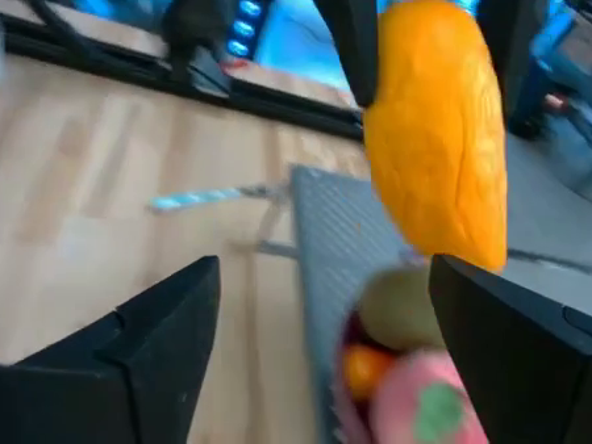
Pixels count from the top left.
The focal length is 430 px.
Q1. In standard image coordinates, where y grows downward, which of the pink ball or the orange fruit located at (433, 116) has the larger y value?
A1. the pink ball

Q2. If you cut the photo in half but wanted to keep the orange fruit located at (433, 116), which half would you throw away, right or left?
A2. left

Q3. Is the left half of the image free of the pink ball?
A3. yes

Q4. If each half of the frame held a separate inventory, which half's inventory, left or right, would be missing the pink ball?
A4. left

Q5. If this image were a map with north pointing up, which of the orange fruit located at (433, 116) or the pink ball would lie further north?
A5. the orange fruit

